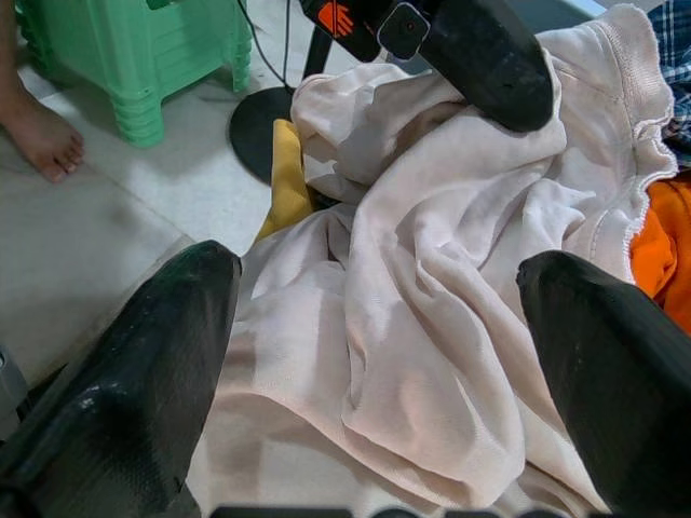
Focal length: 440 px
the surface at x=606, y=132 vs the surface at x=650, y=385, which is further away The surface at x=606, y=132.
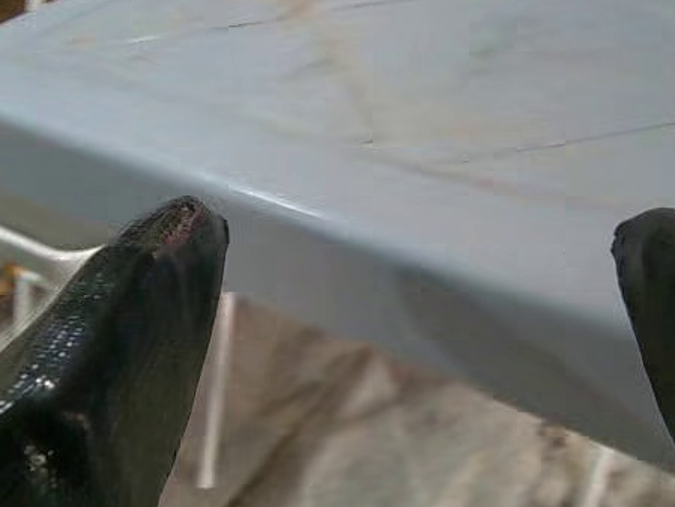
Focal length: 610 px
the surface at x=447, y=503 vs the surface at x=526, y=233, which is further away The surface at x=447, y=503.
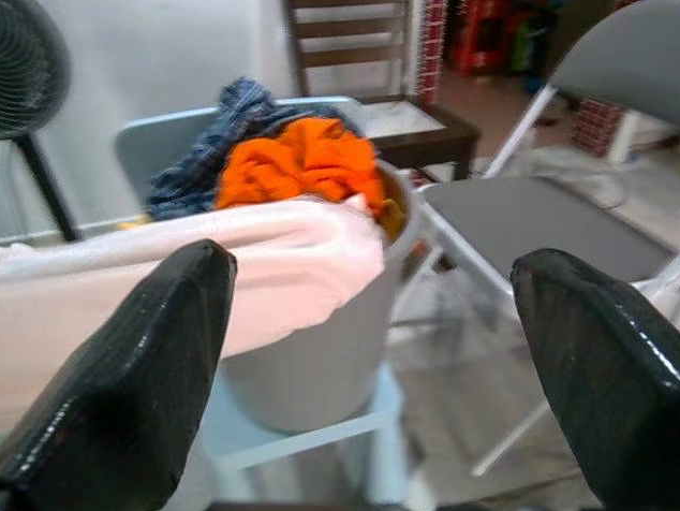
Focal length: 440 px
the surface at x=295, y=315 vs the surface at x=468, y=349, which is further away The surface at x=468, y=349.
